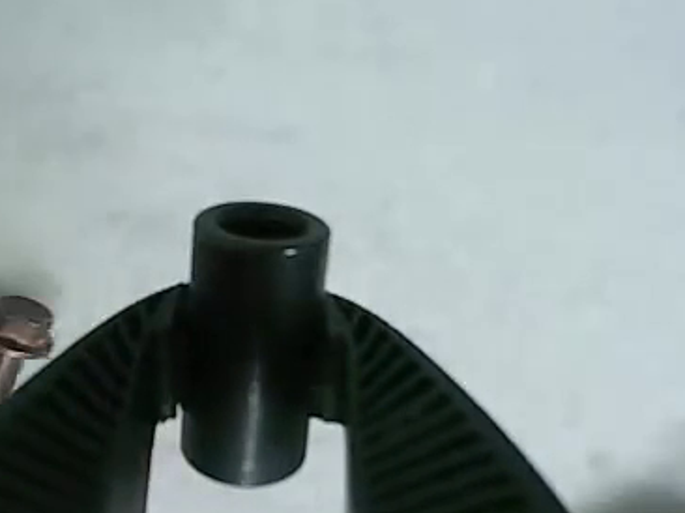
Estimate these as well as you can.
Between the point at (152,227) and the black sleeve at (257,246), the one that comes first in depth is the black sleeve at (257,246).
Along the camera's viewing axis, the point at (661,309) is 27.5cm out.
From the lens, the point at (229,145) is about 22.9cm away.
The point at (247,240) lies at roughly 11.8cm from the camera.
The Euclidean distance from the point at (465,154) to the black sleeve at (257,246) measures 14.3cm.
The point at (96,227) is at a depth of 22.2cm.
Looking through the camera, the point at (465,154) is about 24.9cm away.
